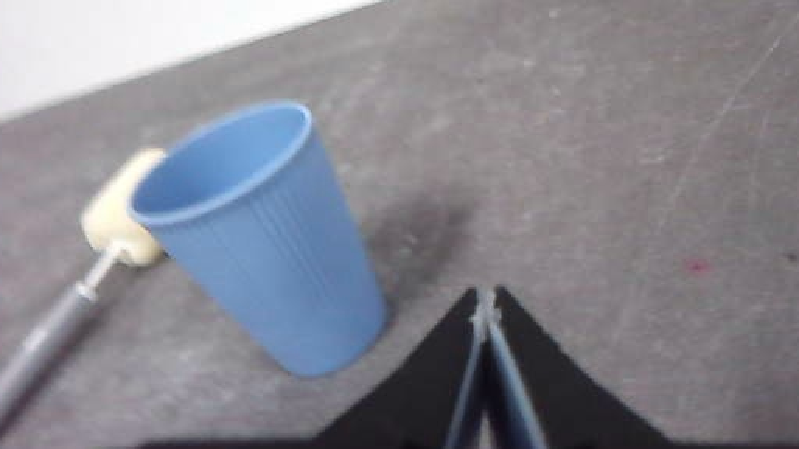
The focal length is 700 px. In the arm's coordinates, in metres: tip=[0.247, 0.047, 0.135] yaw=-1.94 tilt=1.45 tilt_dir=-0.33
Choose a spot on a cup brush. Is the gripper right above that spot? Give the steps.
Cup brush: at (69, 297)
Going straight down, the gripper lands: below the image
Gap right in the image ≈ -0.293 m
Gap up in the image ≈ 0.228 m
Image right, in the arm's axes = (cos(yaw), sin(yaw)) = (cos(-1.94), sin(-1.94)) = (-0.361, -0.933)
Image up, in the arm's axes = (-sin(yaw), cos(yaw)) = (0.933, -0.361)
Move = gap right × image right + gap up × image up = -0.293 × (-0.361, -0.933) + 0.228 × (0.933, -0.361) = (0.318, 0.191) m
New position = tip + move = (0.247, 0.047) + (0.318, 0.191) = (0.565, 0.238) m
Distance to move = √(0.318² + 0.191²) = 0.371 m
Lined up (within 0.02 m)? 0.371 ≥ 0.02, so no
